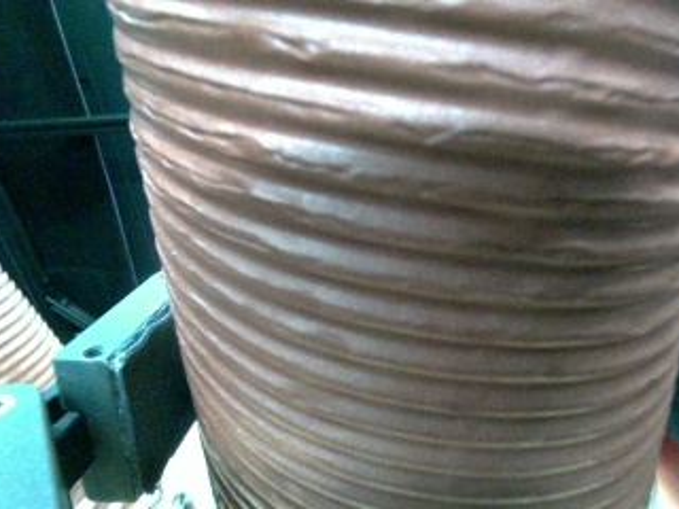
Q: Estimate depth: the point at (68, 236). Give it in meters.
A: approx. 1.421 meters
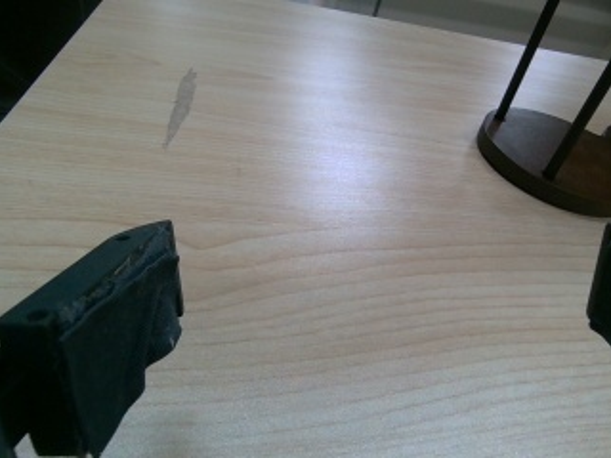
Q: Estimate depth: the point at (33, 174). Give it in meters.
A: approx. 0.179 meters
